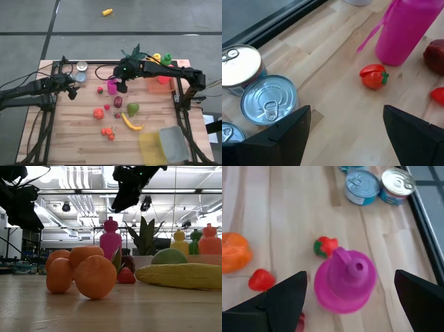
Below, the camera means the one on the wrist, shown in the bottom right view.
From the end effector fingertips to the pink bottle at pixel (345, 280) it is 29 millimeters.
